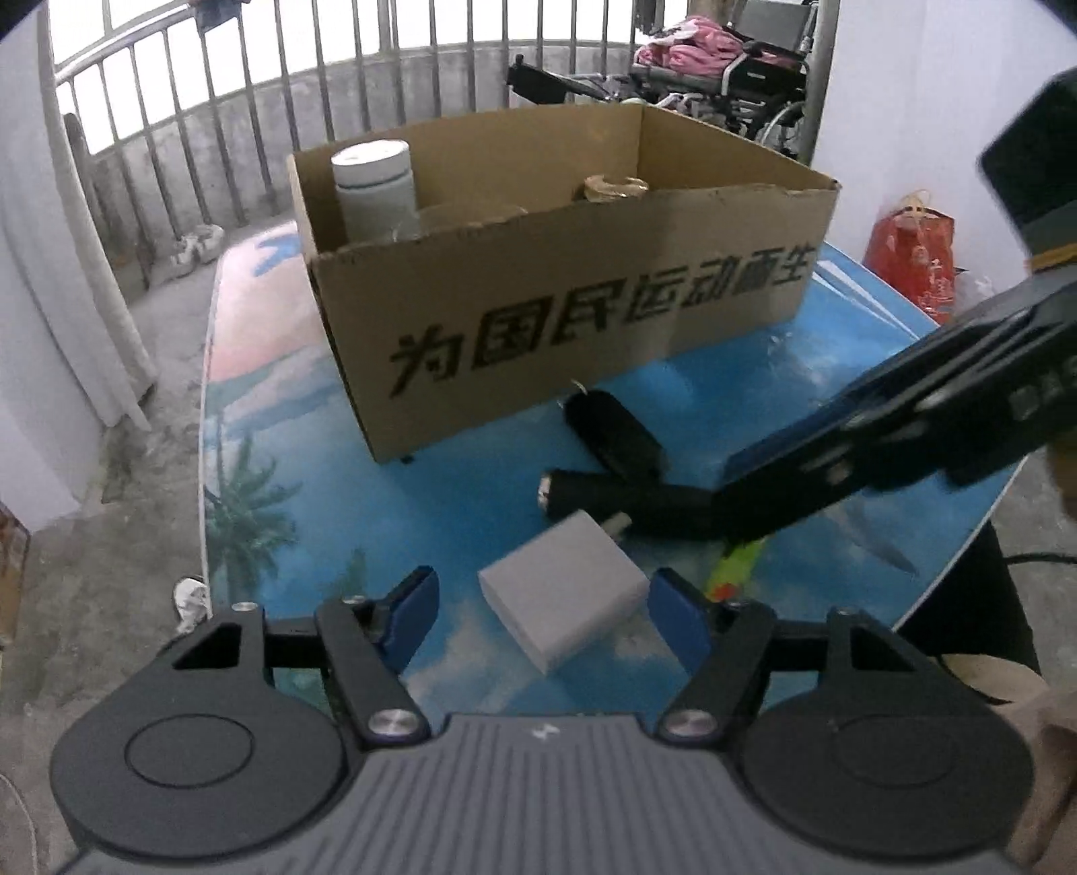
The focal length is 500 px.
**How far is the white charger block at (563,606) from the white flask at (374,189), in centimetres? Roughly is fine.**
approx. 27 cm

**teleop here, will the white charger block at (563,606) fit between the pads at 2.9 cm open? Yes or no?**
no

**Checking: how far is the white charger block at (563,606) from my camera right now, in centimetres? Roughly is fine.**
approx. 17 cm

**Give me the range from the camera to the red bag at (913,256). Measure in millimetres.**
approx. 947 mm

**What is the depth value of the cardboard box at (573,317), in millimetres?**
approx. 229 mm

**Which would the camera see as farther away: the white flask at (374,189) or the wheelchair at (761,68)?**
the wheelchair

